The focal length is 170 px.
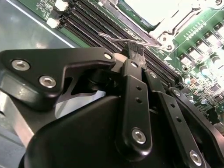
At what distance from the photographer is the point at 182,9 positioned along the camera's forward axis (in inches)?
5.92

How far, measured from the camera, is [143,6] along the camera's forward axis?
0.154 m

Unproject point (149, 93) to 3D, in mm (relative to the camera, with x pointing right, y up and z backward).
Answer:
(25, -6, -112)

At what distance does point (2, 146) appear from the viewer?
10.1 centimetres

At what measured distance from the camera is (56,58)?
0.296ft

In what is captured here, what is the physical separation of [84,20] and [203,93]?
0.161m

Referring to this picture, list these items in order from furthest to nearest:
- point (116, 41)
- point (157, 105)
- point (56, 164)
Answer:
point (116, 41) → point (157, 105) → point (56, 164)

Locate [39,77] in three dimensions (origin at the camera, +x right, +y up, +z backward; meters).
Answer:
(-0.031, 0.003, -0.074)

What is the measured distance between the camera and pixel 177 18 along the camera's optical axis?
0.155 m

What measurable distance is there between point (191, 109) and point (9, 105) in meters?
0.106

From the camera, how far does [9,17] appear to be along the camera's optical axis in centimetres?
17.6

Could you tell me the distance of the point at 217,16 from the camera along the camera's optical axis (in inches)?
6.01

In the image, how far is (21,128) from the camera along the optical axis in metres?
0.070

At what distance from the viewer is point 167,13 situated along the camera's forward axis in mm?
154

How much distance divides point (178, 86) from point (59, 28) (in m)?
0.142

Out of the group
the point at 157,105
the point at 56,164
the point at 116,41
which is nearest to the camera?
the point at 56,164

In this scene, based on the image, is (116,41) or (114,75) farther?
(116,41)

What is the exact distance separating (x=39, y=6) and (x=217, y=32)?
17.8cm

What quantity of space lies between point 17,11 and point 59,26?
0.046 meters

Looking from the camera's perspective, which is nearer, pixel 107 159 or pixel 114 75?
pixel 107 159

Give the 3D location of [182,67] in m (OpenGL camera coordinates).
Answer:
(0.079, 0.018, -0.190)

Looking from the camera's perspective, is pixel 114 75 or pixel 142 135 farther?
pixel 114 75

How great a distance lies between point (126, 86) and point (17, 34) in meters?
0.141
